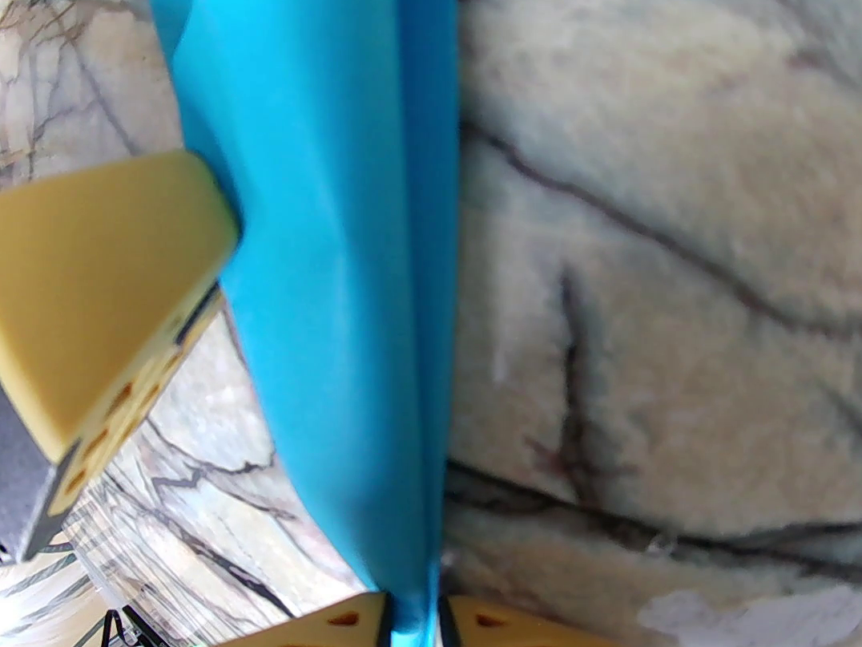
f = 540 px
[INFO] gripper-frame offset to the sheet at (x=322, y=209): Left 14 millimetres, up 67 millimetres, forward 1 millimetre.
